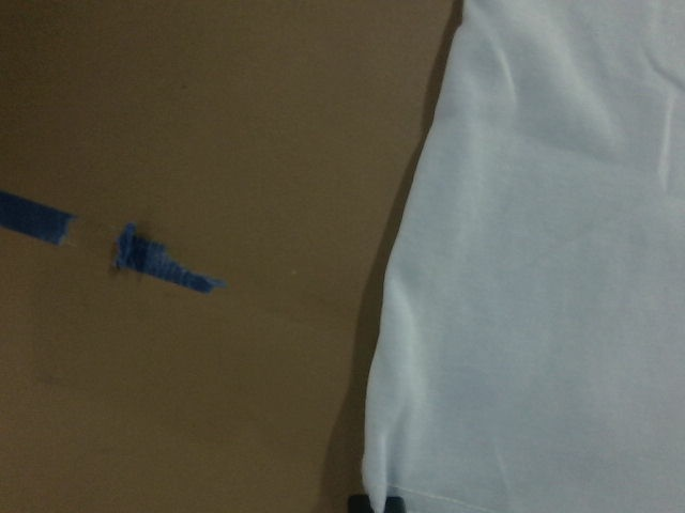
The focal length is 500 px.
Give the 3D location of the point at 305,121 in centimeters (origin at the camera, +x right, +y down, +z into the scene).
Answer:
(-1.2, -4.4, 15.8)

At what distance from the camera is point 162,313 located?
155 mm

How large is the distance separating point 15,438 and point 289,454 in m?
0.084

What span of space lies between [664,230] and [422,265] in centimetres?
8.5

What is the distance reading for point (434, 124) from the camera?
16.2 cm

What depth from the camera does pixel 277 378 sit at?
15.8 cm

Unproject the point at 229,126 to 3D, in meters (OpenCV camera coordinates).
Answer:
(-0.036, -0.042, 0.156)

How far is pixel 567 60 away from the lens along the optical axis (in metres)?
0.165

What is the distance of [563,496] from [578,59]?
14.7 cm

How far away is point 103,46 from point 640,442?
218mm

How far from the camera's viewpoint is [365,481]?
16.1 centimetres

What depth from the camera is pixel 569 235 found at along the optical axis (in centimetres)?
16.6

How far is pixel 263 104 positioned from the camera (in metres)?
0.157

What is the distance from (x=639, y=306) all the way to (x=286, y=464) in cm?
12.9

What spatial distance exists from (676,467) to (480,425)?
7.2cm

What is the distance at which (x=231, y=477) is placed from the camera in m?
0.157

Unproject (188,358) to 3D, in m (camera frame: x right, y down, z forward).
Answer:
(-0.048, 0.031, 0.156)

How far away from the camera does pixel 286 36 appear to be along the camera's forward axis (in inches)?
6.19
